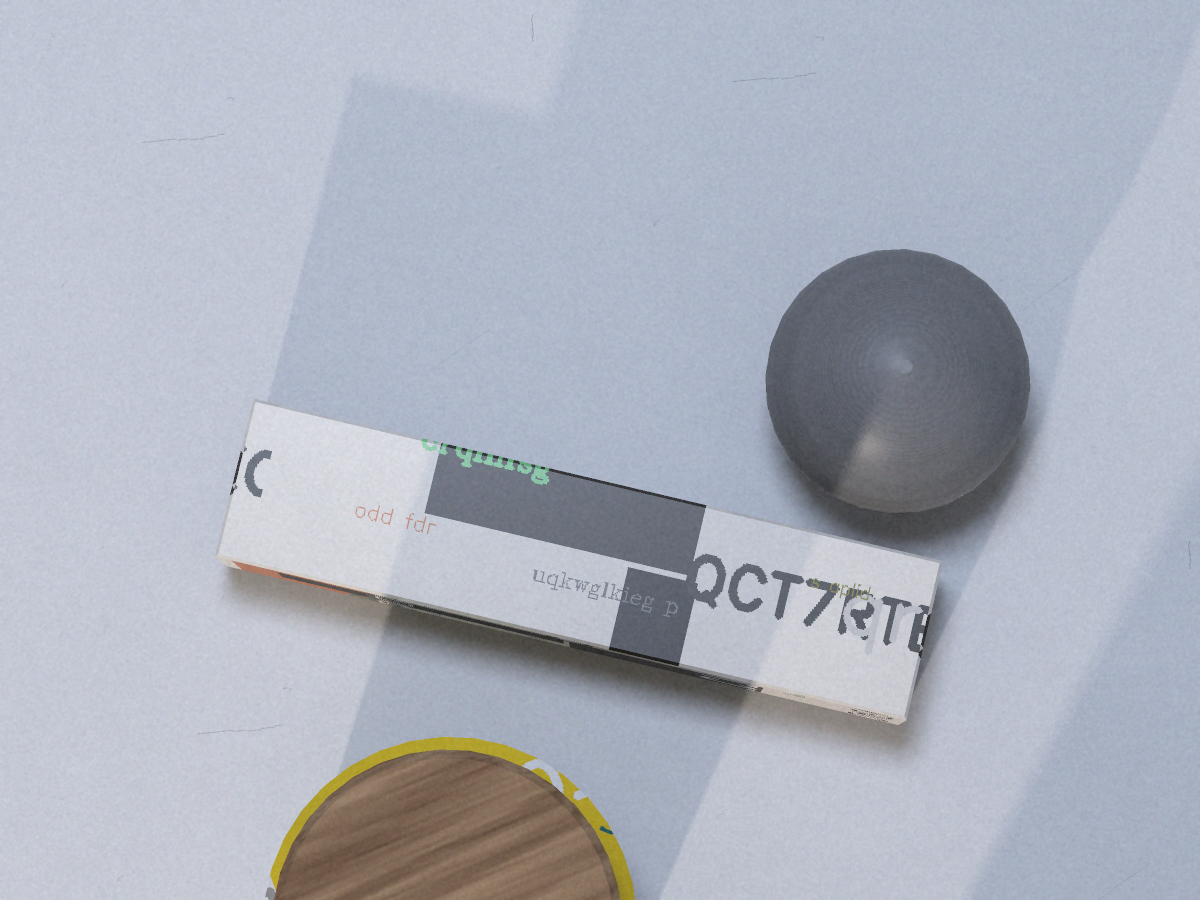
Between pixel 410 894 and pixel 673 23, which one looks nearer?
pixel 410 894

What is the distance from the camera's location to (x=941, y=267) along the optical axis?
1.14 m

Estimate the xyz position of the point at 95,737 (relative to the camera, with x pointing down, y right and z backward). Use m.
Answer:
(0.074, -0.130, -1.176)

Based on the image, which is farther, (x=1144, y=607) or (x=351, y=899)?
(x=1144, y=607)

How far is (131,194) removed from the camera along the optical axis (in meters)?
1.19

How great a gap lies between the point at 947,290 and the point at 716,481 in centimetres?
9.1

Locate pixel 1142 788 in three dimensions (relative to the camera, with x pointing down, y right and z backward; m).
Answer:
(0.087, 0.140, -1.173)

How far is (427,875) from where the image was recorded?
103.0 centimetres

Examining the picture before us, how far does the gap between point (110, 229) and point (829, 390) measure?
0.657ft

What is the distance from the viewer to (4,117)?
1.19 meters

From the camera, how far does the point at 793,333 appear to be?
1135 mm

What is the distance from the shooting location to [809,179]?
1.19 metres

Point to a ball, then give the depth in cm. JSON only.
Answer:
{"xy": [897, 381], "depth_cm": 111.7}

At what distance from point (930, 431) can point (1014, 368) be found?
0.03 meters

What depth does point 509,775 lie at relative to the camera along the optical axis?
103.2 centimetres

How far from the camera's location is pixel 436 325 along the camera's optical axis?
118.6 cm

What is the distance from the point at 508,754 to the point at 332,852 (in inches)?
1.92
